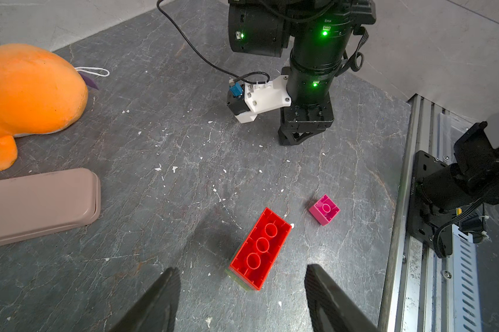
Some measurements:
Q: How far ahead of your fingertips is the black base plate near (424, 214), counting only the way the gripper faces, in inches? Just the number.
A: 8.2
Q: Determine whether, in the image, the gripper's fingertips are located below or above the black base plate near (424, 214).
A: below
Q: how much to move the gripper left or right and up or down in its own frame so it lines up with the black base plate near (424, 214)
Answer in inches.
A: right 12.4, down 5.2
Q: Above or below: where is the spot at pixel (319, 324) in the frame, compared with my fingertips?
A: below
